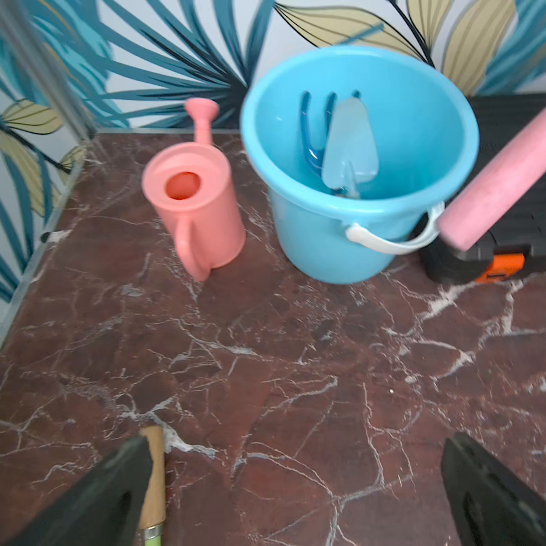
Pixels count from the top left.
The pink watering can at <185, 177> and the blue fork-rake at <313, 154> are 140 millimeters apart.
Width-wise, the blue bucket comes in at 193 millimeters.
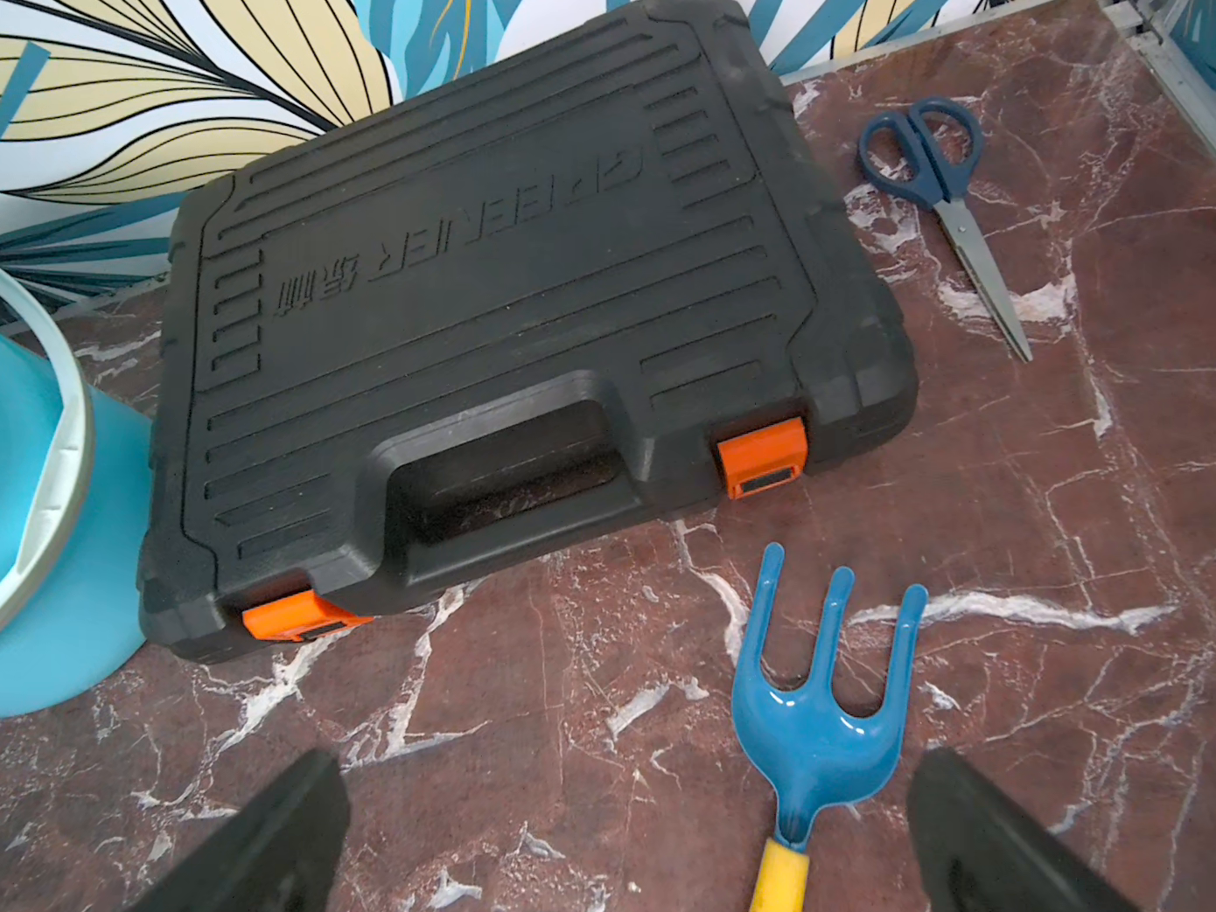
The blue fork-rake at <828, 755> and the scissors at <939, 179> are 296 millimeters apart.
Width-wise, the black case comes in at 354 millimeters.
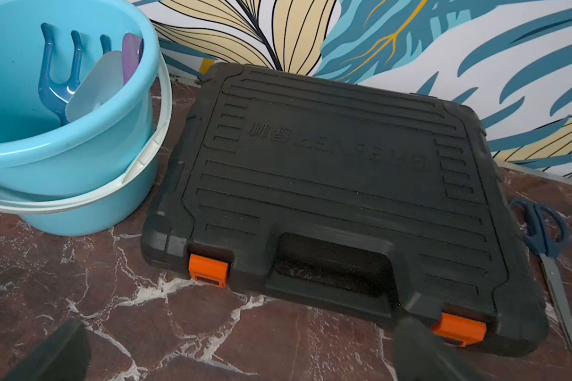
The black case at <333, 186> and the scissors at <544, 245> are 280 millimeters apart.
